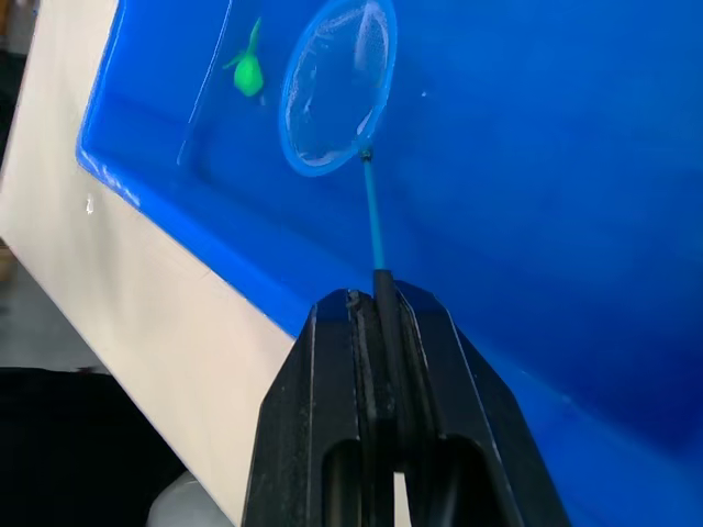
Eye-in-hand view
Need depth of the spot at pixel column 589, row 305 from the camera. Use millimeters. No need to be exact. Just the number.
Answer:
135
How far does the camera sit from the spot at pixel column 475, row 359 in millimeters? No need to be exact. Just the number.
Answer:
67
Could you check which is nearer to the camera, the spot at pixel column 371, row 397 or the spot at pixel column 215, row 80?
Answer:
spot at pixel column 371, row 397
Is it the case that the spot at pixel column 108, row 110 is closer to the camera than the spot at pixel column 492, row 167? True or false?
Answer:
False.
At what distance from the camera does the spot at pixel column 100, row 311 appear in millimeters? No need to be exact. Just the number.
Answer:
406
